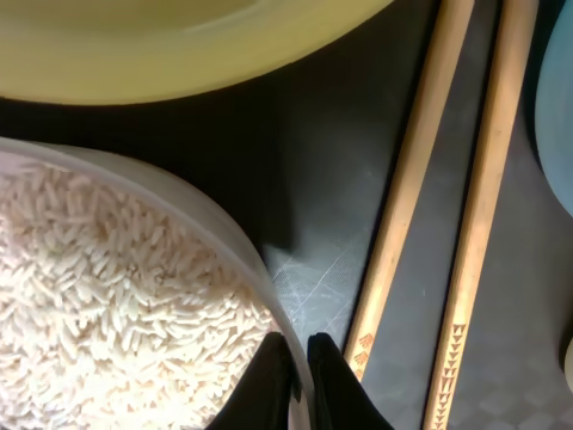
**Question:** which is nearer, the spot at (302, 337) or the spot at (127, 142)
**Answer:** The spot at (127, 142).

**Question:** Between the spot at (364, 26) and the spot at (127, 142), how far is it?
**Answer:** 0.065 m.

**Question:** The spot at (288, 204) and the spot at (351, 284): distance?
**Answer:** 0.034 m.

